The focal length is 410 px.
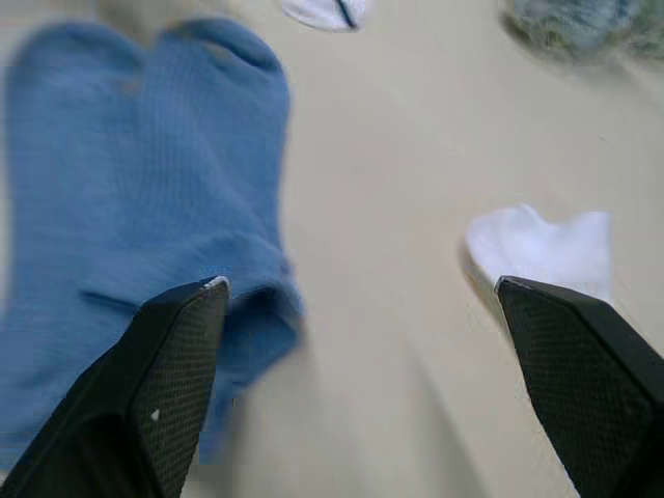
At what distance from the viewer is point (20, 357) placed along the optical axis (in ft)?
0.415

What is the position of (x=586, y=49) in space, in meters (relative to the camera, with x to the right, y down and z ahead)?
(0.259, -0.202, 0.399)

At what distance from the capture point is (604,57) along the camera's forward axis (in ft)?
1.362

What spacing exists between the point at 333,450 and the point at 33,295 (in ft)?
0.385

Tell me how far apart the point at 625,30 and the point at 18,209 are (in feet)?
1.736

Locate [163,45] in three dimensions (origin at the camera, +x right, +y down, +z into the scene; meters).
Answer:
(-0.092, -0.114, 0.222)

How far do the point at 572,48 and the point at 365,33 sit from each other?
228 millimetres

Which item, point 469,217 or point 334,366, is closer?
point 334,366

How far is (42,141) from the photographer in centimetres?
17.2

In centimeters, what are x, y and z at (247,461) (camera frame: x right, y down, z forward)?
(-2.7, 7.0, 13.3)

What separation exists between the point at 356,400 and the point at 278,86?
184 mm

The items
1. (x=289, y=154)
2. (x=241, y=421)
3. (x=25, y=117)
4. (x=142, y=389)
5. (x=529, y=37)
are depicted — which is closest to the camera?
(x=142, y=389)

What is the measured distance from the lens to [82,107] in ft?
0.617

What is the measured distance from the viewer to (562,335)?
7.6 cm

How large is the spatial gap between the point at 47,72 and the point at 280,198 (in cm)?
13.0

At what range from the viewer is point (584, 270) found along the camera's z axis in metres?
0.221

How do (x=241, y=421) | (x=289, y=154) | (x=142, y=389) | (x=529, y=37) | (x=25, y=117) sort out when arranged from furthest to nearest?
(x=529, y=37), (x=289, y=154), (x=25, y=117), (x=241, y=421), (x=142, y=389)

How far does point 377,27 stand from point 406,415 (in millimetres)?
314

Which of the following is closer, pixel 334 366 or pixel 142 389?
pixel 142 389

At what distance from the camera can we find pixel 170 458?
0.067 metres

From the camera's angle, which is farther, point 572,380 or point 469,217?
point 469,217

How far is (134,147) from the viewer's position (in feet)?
0.598

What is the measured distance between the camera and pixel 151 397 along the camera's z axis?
0.204ft
